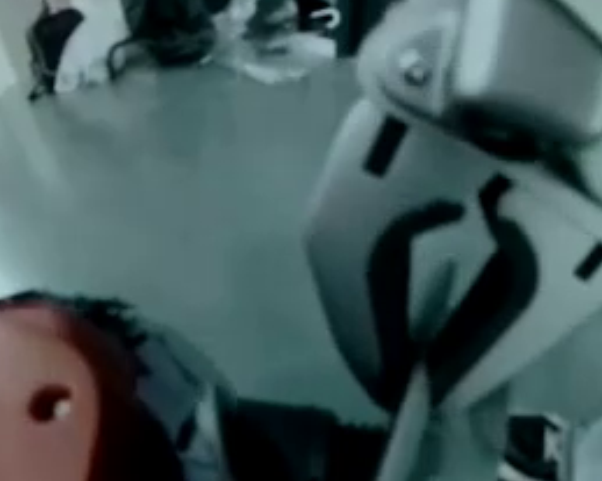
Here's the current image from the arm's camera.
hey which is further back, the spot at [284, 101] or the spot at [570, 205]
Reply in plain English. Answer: Of the pair the spot at [284, 101] and the spot at [570, 205], the one farther out is the spot at [284, 101].
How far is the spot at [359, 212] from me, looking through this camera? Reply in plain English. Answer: The z-distance from the camera to the spot at [359, 212] is 0.118 meters.
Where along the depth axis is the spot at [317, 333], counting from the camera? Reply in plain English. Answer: The spot at [317, 333] lies at roughly 0.611 meters from the camera.
